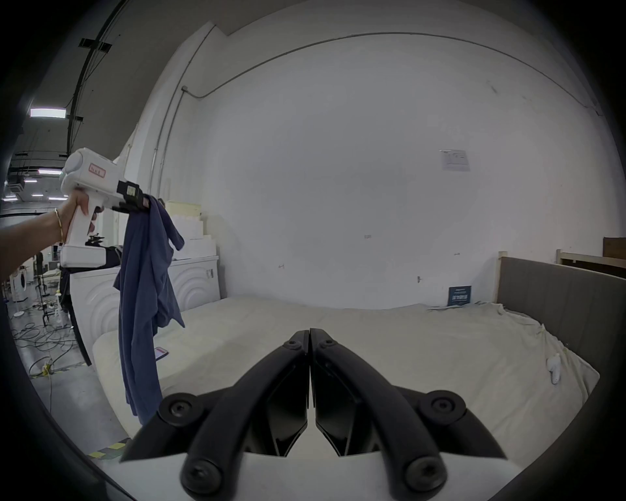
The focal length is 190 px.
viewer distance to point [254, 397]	4.8 cm
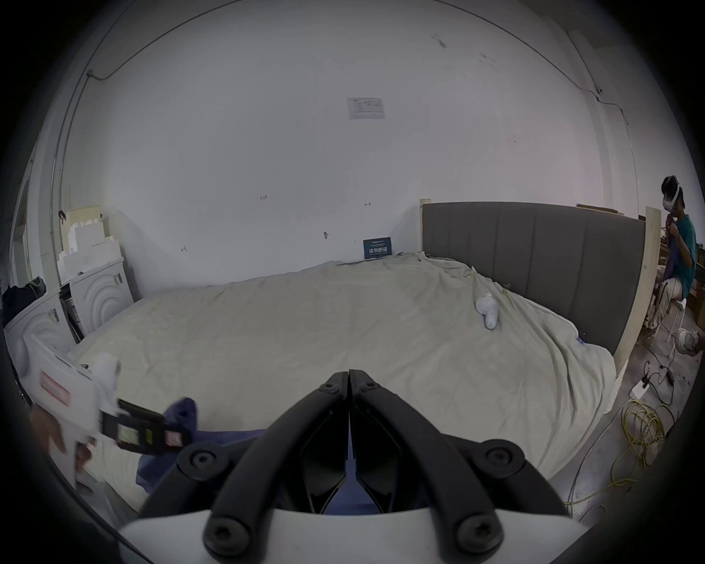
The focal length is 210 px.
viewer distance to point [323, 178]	110.8 cm
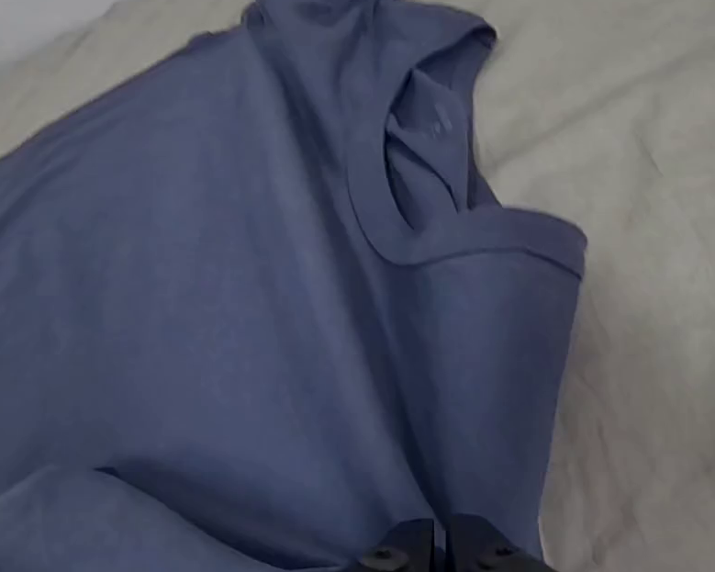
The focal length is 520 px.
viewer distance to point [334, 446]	17.7 cm
